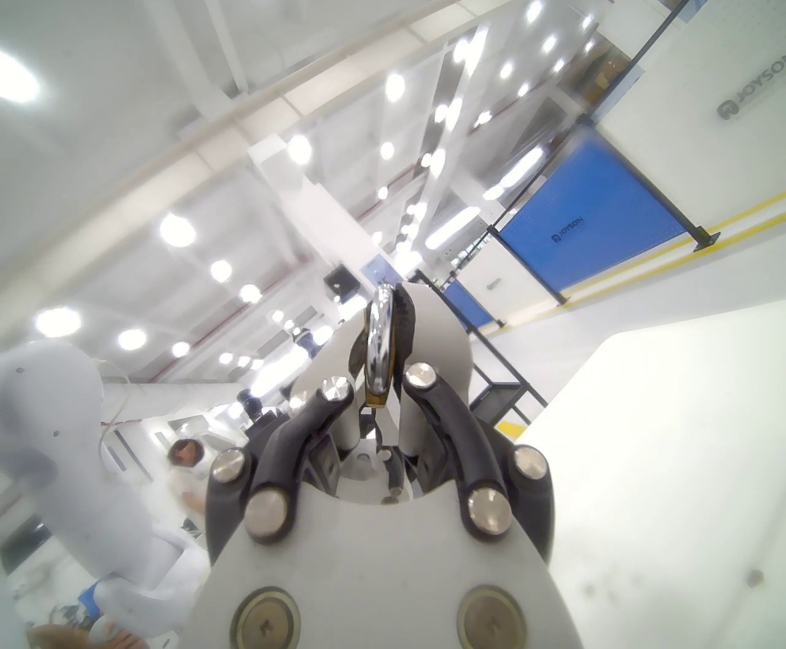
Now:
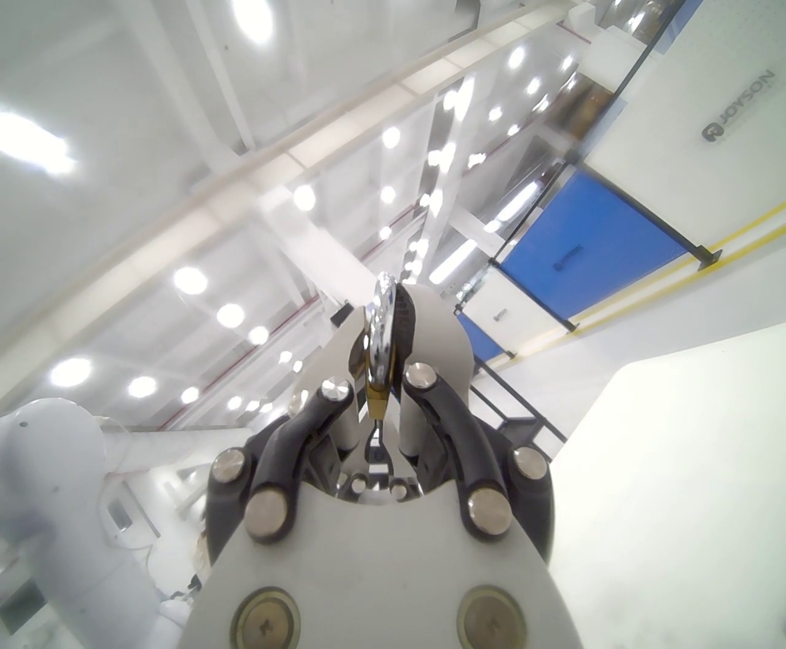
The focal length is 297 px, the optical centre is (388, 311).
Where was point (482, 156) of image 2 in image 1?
[490, 115]
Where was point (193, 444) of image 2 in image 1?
[185, 396]
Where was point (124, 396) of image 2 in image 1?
[115, 347]
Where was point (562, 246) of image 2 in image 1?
[563, 217]
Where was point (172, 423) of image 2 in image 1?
[163, 375]
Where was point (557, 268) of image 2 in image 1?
[556, 240]
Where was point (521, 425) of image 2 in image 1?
[505, 390]
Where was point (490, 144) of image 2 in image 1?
[499, 103]
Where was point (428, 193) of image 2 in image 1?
[431, 152]
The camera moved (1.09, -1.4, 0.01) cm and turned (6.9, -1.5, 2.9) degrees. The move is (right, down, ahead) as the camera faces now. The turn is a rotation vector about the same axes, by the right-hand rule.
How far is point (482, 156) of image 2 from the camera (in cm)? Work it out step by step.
In image 1: (490, 115)
Lens distortion: small
Corrected for the turn = (490, 115) rotated by (-6.9, 1.5, -2.9) degrees = (483, 157)
Shift in x = 483 − 482 = 1 px, too small to triangulate
Estimated depth ≈ 545.7 cm
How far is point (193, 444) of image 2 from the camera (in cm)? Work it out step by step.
In image 1: (185, 396)
Lens distortion: small
Corrected for the turn = (185, 396) rotated by (-6.9, 1.5, -2.9) degrees = (193, 445)
Shift in y = 445 − 444 = 1 px, too small to triangulate
Estimated depth ≈ 560.8 cm
